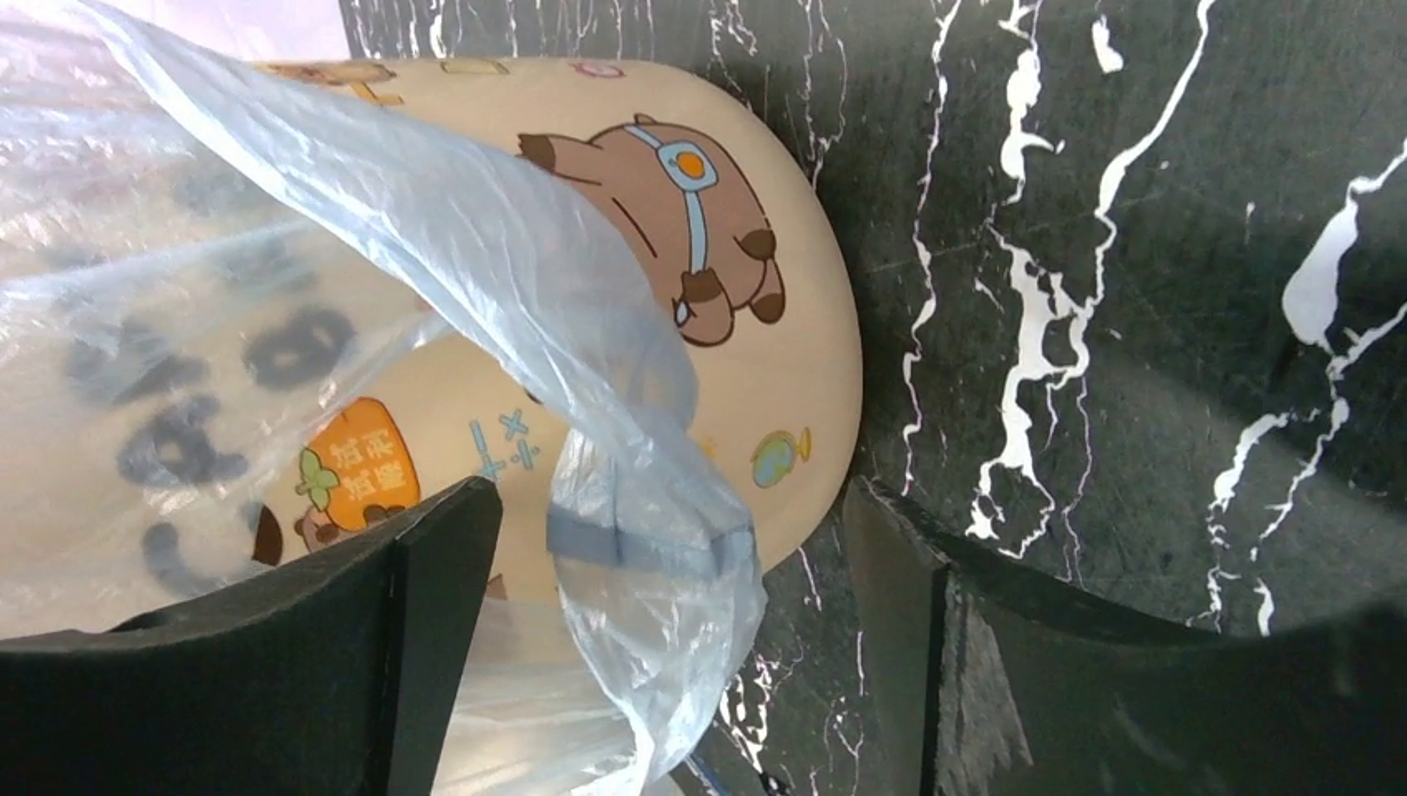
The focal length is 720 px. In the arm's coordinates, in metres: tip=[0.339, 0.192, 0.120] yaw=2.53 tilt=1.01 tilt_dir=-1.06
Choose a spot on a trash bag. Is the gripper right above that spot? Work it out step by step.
Trash bag: at (261, 231)
Going straight down, the gripper lands at: (666, 490)
Error right in the image ≈ -0.051 m
Error up in the image ≈ 0.052 m
Image right, in the arm's axes = (cos(yaw), sin(yaw)) = (cos(2.53), sin(2.53)) = (-0.819, 0.574)
Image up, in the arm's axes = (-sin(yaw), cos(yaw)) = (-0.574, -0.819)
Move = error right × image right + error up × image up = -0.051 × (-0.819, 0.574) + 0.052 × (-0.574, -0.819) = (0.012, -0.072) m
New position = tip + move = (0.339, 0.192) + (0.012, -0.072) = (0.351, 0.120) m
Length of the move = √(0.012² + (-0.072)²) = 0.073 m
Lined up (within 0.02 m)? 0.073 ≥ 0.02, so no
